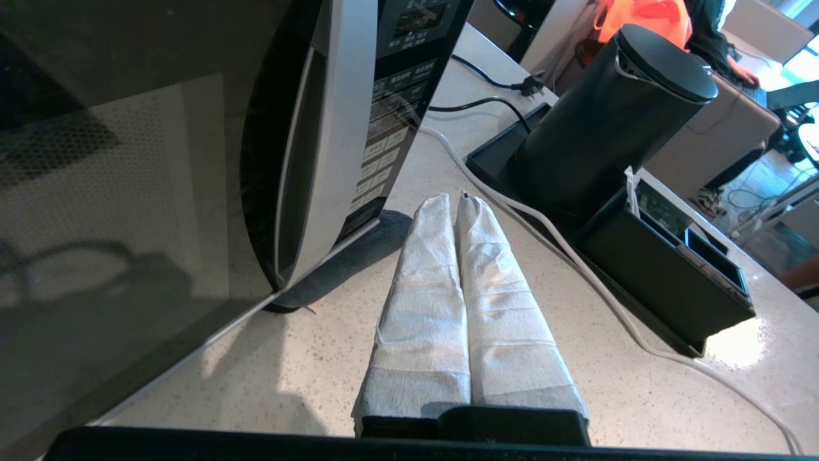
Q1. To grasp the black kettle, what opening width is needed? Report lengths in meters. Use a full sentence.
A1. The estimated width of the black kettle is 0.115 m.

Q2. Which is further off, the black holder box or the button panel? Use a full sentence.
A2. Between the black holder box and the button panel, the more distant from the lens is the black holder box.

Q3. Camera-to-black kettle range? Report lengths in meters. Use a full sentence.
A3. Relative to the camera, the black kettle sits at a depth of 0.422 m.

